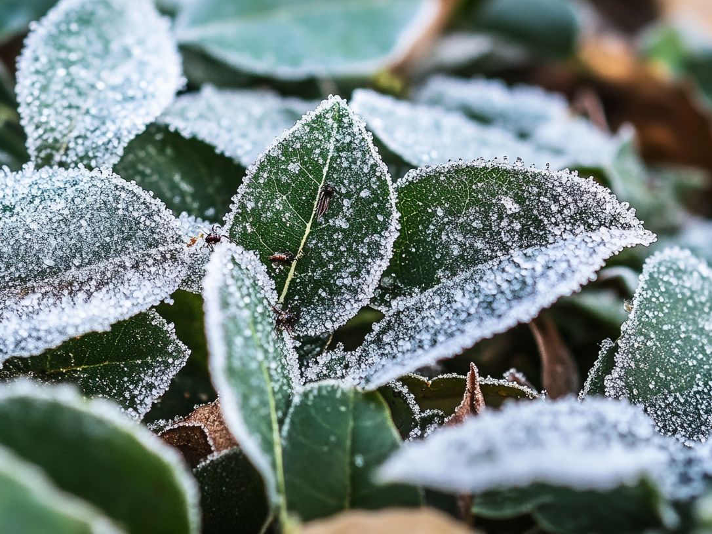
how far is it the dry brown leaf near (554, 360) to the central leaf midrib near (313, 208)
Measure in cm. Approx. 4.1 centimetres
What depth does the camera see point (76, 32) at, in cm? Approx. 15.2 centimetres
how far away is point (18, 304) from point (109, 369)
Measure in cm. Approx. 1.3 centimetres
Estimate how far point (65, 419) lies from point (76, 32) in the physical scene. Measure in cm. Approx. 6.2 centimetres
